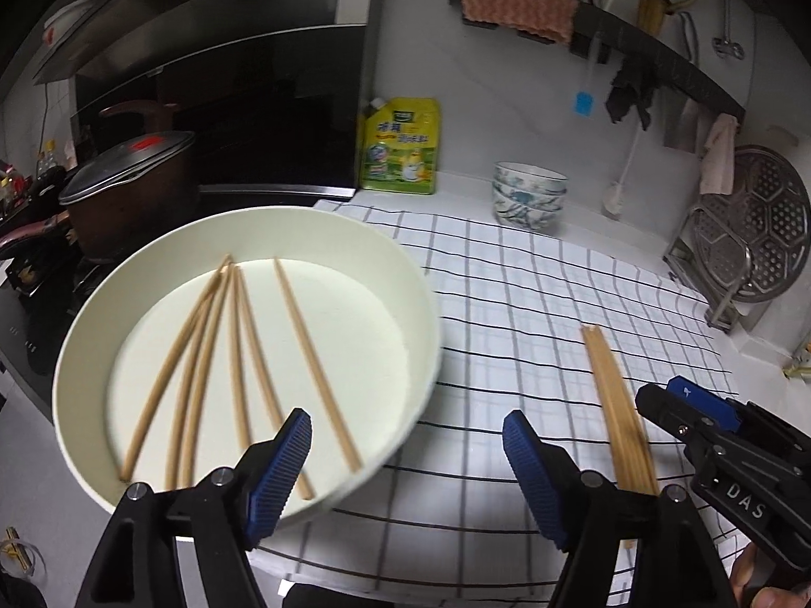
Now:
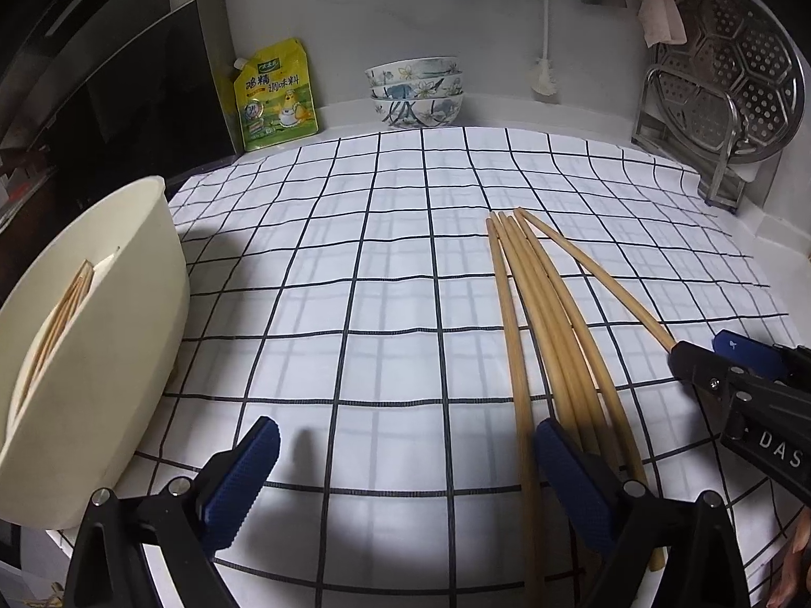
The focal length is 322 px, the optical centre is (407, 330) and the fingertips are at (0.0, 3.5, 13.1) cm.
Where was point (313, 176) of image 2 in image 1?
[455, 252]
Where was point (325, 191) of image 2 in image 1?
[469, 272]
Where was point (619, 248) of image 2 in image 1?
[648, 362]
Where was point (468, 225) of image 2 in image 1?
[571, 333]
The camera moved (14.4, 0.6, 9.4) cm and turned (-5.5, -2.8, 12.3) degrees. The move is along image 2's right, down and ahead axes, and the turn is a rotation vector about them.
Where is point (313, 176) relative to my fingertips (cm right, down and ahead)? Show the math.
Same point in image 1: (455, 252)
Lens distortion: too large to triangulate
Estimated depth ~ 28.2 cm
Right of the camera ~ -9.3 cm
Down from the camera ~ -15.2 cm
Offset = (right, down, depth) - fingertips = (-9.3, -15.2, 28.2) - (0.0, 3.5, 13.1) = (-9.3, -18.7, 15.1) cm
Is that point where the fingertips would close? no
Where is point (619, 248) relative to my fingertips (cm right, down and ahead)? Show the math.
Same point in image 1: (648, 362)
Lens distortion: too large to triangulate
Estimated depth ~ 19.2 cm
Right of the camera ~ 15.5 cm
Down from the camera ~ -6.0 cm
Offset = (right, down, depth) - fingertips = (15.5, -6.0, 19.2) - (0.0, 3.5, 13.1) = (15.5, -9.5, 6.1) cm
Is that point where the fingertips would close? no
